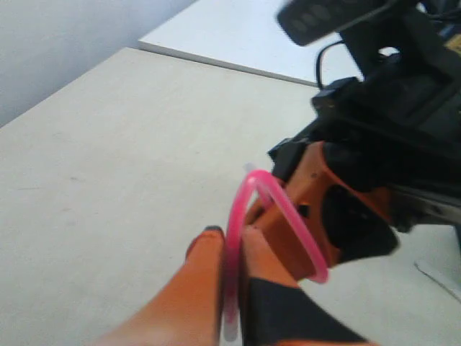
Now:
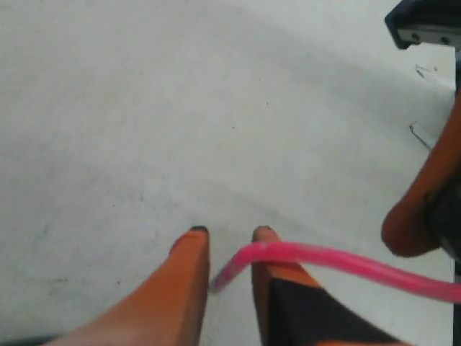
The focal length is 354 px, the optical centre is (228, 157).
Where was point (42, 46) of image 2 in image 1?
[99, 254]
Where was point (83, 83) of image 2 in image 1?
[128, 278]
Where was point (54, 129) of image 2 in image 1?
[107, 323]
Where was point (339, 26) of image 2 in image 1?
hidden
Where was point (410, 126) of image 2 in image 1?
[415, 263]
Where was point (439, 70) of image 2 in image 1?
hidden
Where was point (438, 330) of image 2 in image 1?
out of view
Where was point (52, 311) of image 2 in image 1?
out of view
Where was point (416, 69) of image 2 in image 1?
hidden
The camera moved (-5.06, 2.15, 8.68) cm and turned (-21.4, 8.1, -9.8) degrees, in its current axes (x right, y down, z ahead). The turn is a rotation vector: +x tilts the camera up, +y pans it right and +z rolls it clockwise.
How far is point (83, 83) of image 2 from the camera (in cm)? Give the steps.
In image 1: (128, 278)
Lens distortion: small
Without the rotation = (128, 278) rotated by (21.4, -8.1, 9.8) degrees = (69, 121)
Parallax in y = 121 - 83 = 38 px
Pixels from centre = 121 - 157 = -36 px
Depth = (focal length · move down - pixels from centre · move ahead) / parallax = (354 · 2.15 - (-36) · 8.68) / 38 = (761.1 - (-312.48)) / 38 = 1073.58 / 38 = 28.3 cm
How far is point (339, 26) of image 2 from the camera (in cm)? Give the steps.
In image 1: hidden, so can't triangulate
Depth by eye ≈ 43.2 cm
